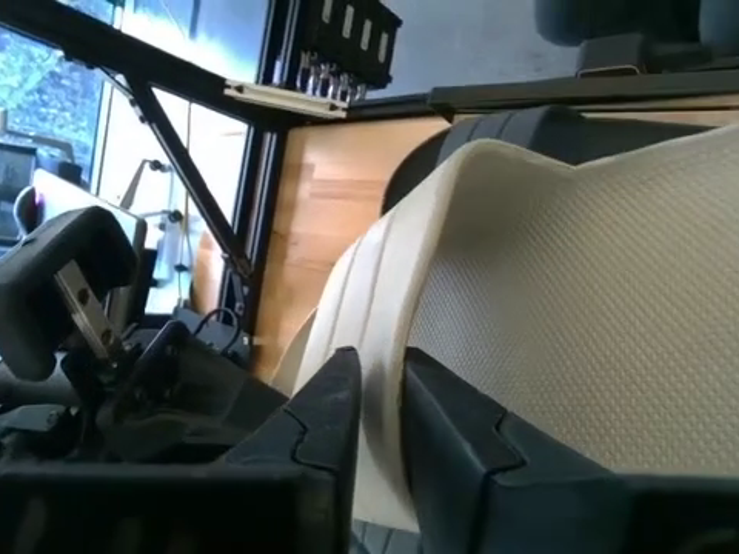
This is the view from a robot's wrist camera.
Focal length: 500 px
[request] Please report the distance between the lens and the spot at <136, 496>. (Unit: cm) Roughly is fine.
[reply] It's about 3 cm away.
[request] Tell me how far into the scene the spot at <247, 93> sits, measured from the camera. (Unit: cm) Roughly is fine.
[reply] Approximately 61 cm.
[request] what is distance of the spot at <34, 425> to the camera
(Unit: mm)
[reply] Maybe 192 mm.
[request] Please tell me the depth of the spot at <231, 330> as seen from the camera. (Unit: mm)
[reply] I'd estimate 707 mm.
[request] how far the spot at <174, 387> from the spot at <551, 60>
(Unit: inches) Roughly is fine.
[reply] 53 in
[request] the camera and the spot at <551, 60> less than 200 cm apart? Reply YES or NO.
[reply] YES.
